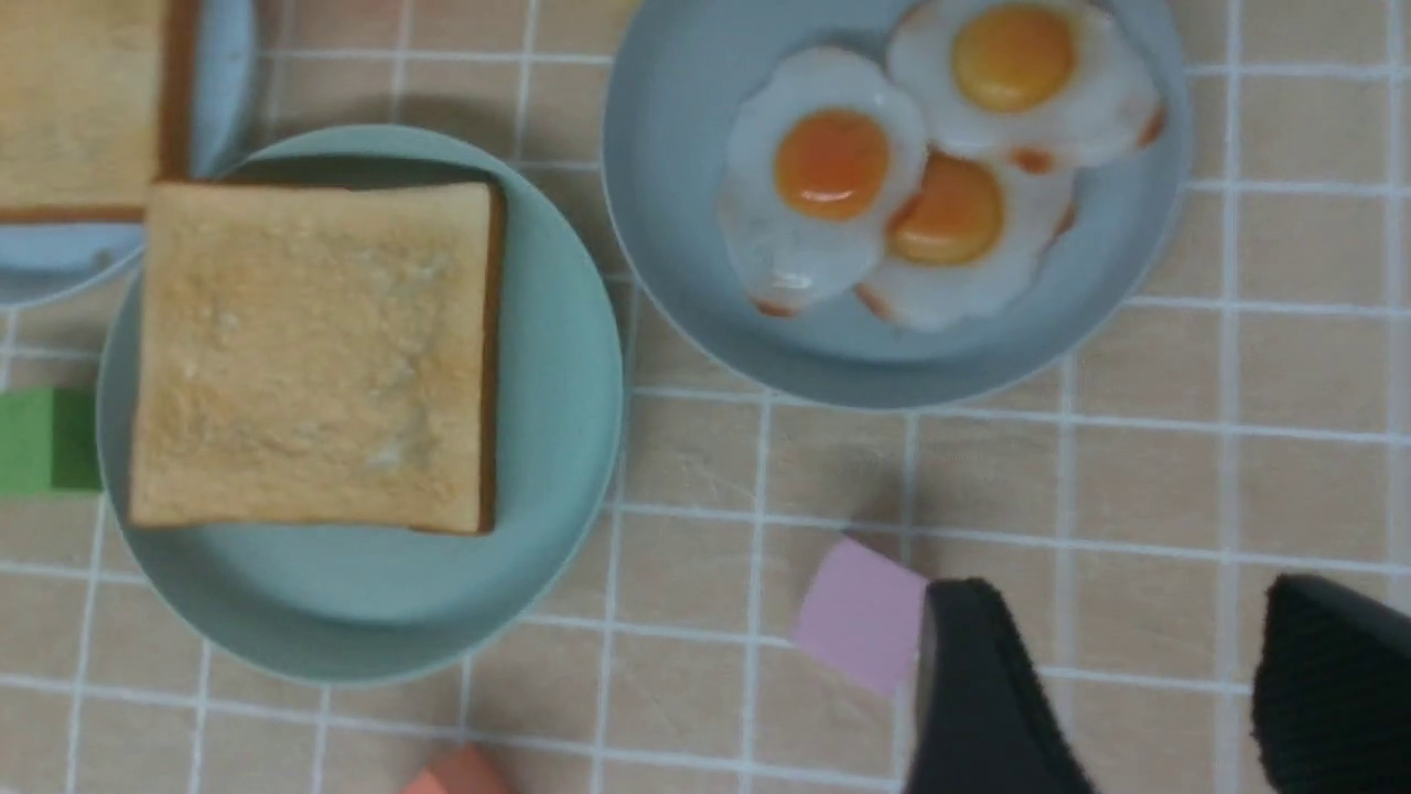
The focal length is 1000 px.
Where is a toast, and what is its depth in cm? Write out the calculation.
Position in the image: (315, 422)
Edge pixels: (141, 351), (496, 358)
Size in pixels = sqrt((496 - 141)^2 + (358 - 351)^2) = 355 px
Real size ≈ 11.7 cm
Distance from the camera = focal length * real size / size in pixels = 1000 * 11.7 / 355 = 33.0 cm
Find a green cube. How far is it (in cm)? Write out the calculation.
Position in the image: (46, 415)
Edge pixels: (46, 389), (50, 494)
Size in pixels = sqrt((50 - 46)^2 + (494 - 389)^2) = 105 px
Real size ≈ 3.6 cm
Distance from the camera = focal length * real size / size in pixels = 1000 * 3.6 / 105 = 34.3 cm
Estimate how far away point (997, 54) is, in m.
0.33
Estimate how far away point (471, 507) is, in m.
0.33
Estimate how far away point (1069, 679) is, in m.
0.31
